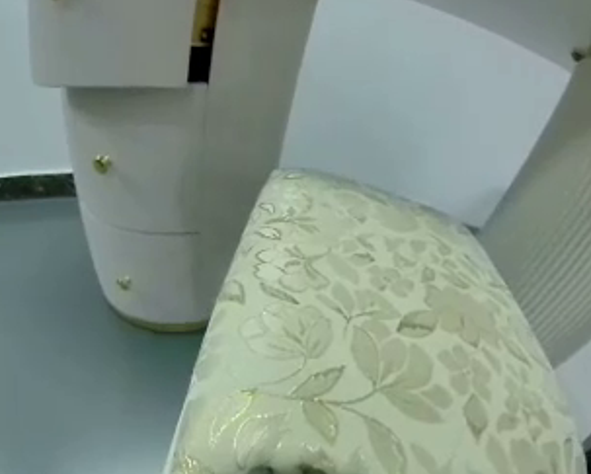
In the depth comparison of the surface at [82, 381] and the surface at [45, 227], the closer one is the surface at [82, 381].
The depth at the surface at [38, 248] is 0.719 m.
The photo places the surface at [92, 172] at a depth of 0.453 m.
The surface at [433, 102] appears at a camera distance of 1.159 m.
